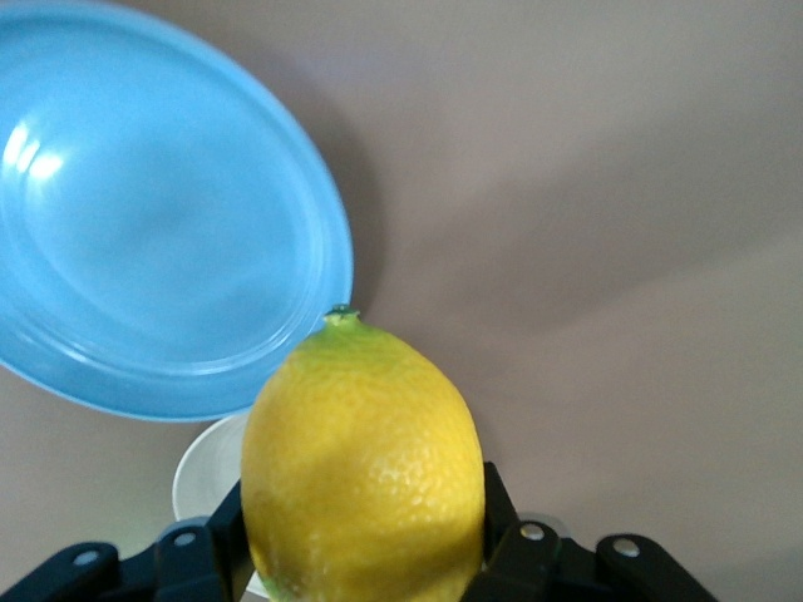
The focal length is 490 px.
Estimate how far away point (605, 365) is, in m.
0.282
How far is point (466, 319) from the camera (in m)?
0.266
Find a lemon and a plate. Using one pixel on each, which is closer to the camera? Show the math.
Lemon: at (364, 489), depth ≈ 10.5 cm
Plate: at (177, 241), depth ≈ 23.4 cm
Depths: 10.5 < 23.4
Closer to the camera: lemon
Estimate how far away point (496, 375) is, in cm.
28.8
